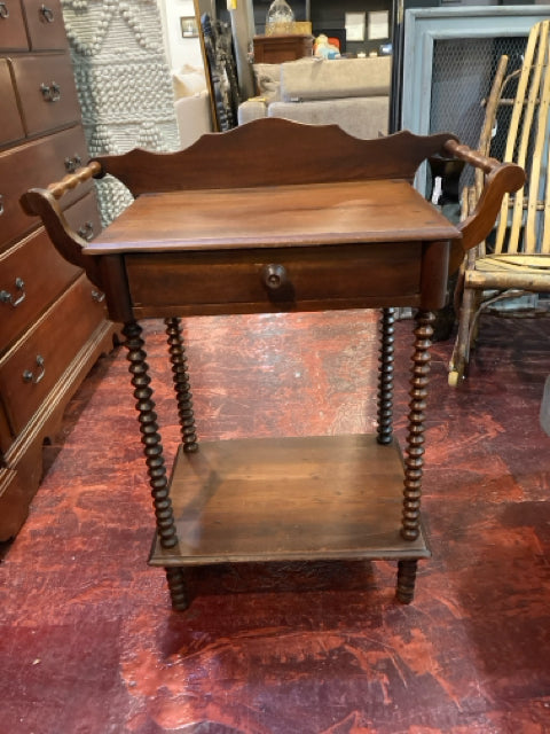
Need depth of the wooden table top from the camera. 5.1 feet.
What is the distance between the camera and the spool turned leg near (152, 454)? 5.5 feet.
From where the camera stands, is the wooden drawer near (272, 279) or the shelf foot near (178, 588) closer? The wooden drawer.
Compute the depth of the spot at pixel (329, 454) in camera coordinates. 6.5 feet.
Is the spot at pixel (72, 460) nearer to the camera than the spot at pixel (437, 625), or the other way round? The spot at pixel (437, 625).
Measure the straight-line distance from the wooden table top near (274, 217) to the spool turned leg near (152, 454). 1.6 feet.
